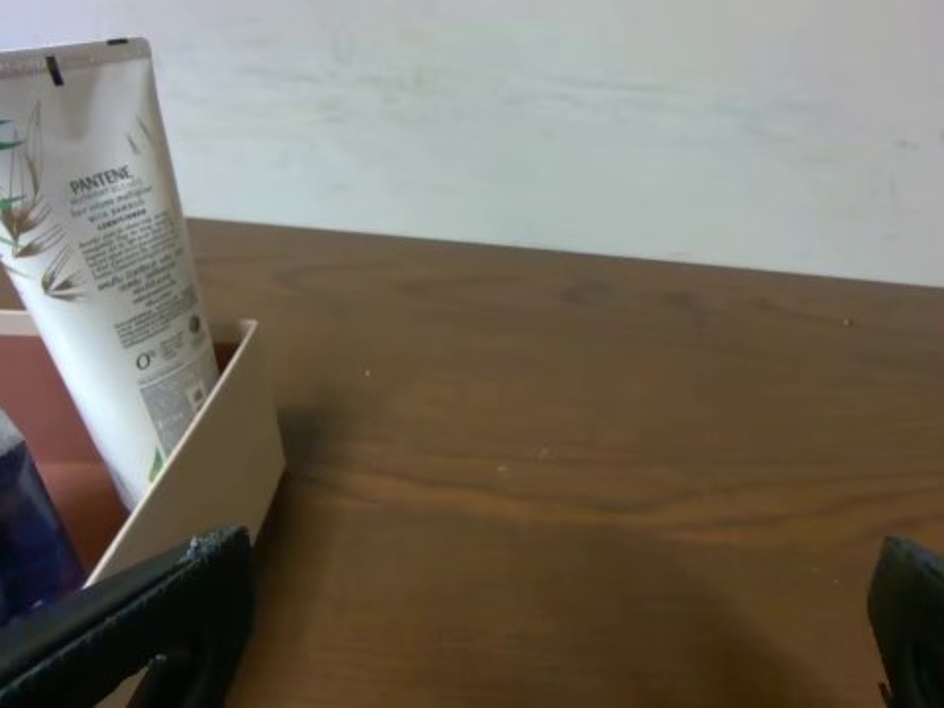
1. In 3D, how far are the fingertips from the tube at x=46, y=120? Tell me briefly.
218 millimeters in a straight line.
